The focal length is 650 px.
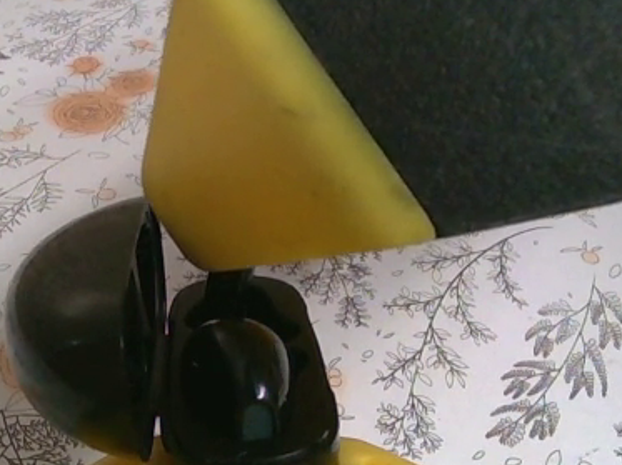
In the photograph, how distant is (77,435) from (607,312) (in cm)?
28.4

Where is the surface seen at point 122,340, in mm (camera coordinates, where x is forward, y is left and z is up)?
(61, 18, -11)

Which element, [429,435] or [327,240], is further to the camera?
[429,435]

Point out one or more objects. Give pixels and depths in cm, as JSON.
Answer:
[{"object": "glossy black clamshell case", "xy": [249, 414], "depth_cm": 6.5}]

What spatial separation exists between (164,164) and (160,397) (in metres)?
0.03

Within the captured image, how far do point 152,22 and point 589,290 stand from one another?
0.34 metres

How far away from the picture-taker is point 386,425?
243mm

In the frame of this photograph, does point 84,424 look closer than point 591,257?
Yes

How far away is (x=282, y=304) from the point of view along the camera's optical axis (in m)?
0.09

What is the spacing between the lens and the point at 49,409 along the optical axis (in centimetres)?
6.4

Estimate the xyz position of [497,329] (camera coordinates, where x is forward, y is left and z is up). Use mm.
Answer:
(286, -79, -41)

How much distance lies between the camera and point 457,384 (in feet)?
0.86

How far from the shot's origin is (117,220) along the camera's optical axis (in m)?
0.08

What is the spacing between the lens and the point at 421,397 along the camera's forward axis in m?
0.26

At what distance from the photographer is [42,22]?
0.45 meters

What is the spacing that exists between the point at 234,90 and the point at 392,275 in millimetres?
247

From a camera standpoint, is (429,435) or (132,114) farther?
(132,114)

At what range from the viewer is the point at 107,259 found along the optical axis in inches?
2.80
